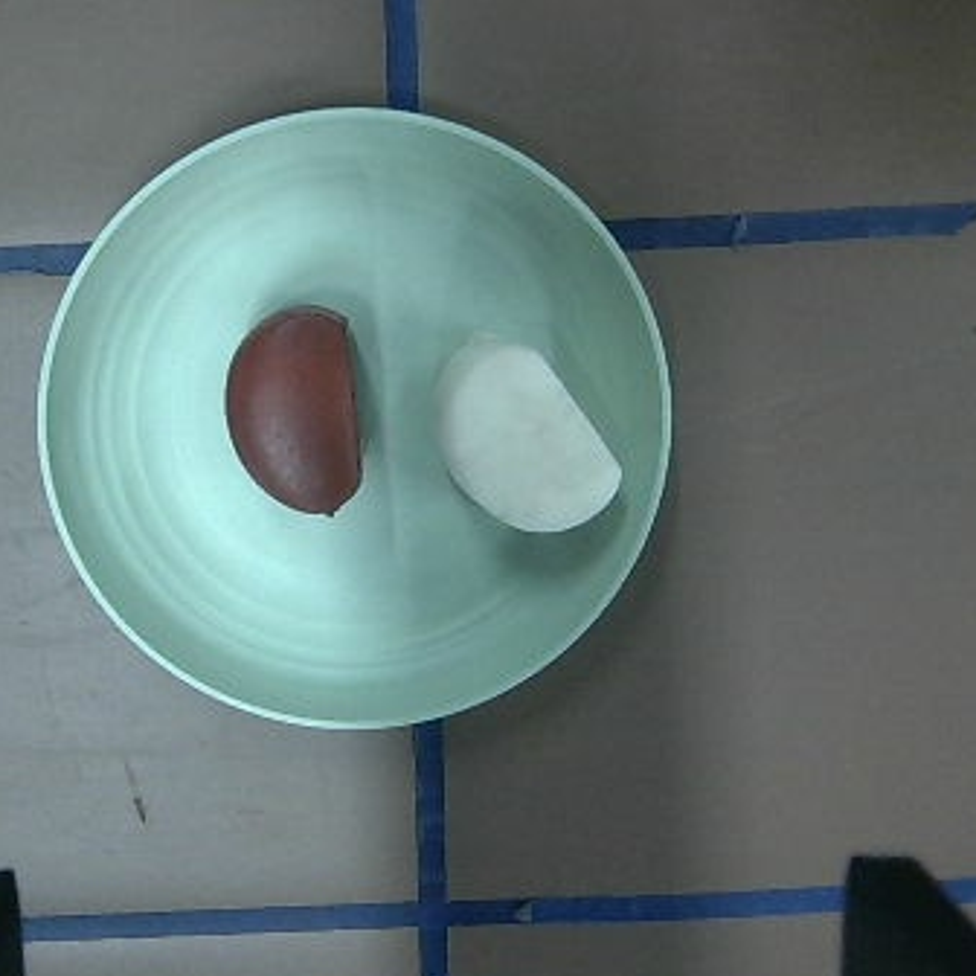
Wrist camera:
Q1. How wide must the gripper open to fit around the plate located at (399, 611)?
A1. About 19.7 cm, judging by the image.

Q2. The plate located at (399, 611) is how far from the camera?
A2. I'd say 45.5 cm.

